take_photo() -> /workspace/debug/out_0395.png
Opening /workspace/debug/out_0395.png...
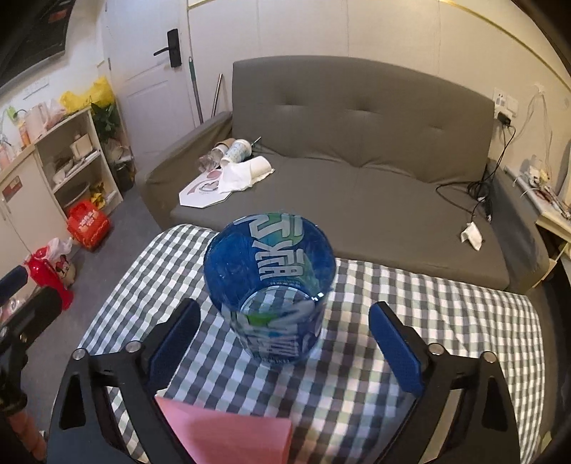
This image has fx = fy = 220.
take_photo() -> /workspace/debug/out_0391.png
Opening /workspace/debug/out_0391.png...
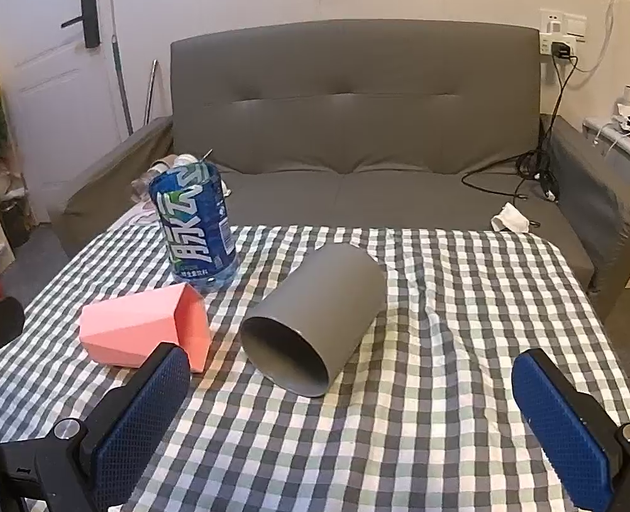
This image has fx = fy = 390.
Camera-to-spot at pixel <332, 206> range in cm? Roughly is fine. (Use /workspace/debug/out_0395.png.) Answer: approximately 64 centimetres
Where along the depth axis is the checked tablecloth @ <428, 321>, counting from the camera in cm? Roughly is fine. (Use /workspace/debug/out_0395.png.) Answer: approximately 17 centimetres
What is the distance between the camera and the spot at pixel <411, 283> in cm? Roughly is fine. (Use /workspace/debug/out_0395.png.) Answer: approximately 21 centimetres
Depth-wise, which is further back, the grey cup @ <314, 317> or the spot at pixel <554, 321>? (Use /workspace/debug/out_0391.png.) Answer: the spot at pixel <554, 321>
